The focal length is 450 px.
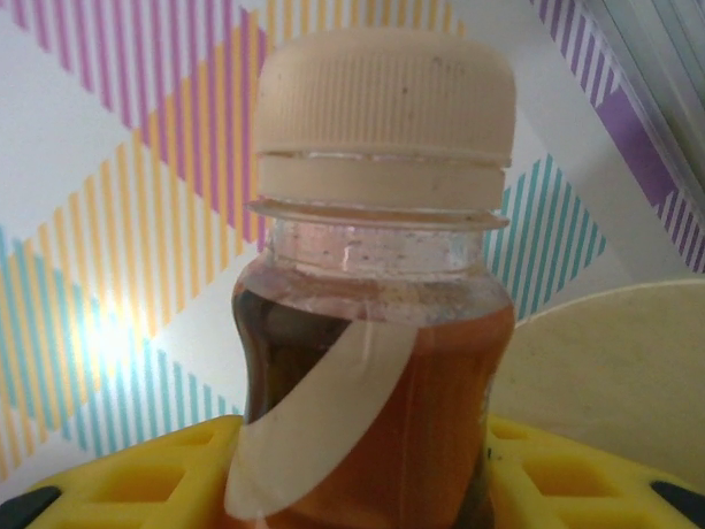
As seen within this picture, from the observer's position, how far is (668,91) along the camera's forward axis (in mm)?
271

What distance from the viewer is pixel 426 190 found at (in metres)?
0.06

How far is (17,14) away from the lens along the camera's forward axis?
0.699 ft

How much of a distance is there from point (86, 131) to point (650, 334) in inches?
12.30

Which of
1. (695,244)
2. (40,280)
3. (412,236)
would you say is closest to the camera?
(412,236)

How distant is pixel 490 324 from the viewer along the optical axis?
0.06m

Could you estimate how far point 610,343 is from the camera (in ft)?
0.81

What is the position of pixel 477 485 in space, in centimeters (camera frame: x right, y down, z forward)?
(1.8, 3.2, 6.6)

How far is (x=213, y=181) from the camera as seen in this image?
25.4cm

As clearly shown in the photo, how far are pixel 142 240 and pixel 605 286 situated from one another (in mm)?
313

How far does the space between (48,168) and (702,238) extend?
428mm

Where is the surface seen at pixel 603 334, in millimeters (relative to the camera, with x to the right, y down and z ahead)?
(136, 38, 245)

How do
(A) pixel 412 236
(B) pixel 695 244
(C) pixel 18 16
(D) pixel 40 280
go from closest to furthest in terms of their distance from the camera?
(A) pixel 412 236
(C) pixel 18 16
(D) pixel 40 280
(B) pixel 695 244

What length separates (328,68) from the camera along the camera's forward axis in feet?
0.19

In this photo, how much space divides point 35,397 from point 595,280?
379 mm

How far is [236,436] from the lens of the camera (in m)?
0.08

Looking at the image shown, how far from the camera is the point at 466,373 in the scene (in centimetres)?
5.9

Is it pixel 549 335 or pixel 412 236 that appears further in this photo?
pixel 549 335

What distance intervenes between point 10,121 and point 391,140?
252 millimetres

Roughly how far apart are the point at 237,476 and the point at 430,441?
0.03m

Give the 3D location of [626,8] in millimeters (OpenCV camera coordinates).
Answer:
(152, -142, 253)

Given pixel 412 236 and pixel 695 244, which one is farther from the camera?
pixel 695 244

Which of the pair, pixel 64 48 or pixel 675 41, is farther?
pixel 675 41
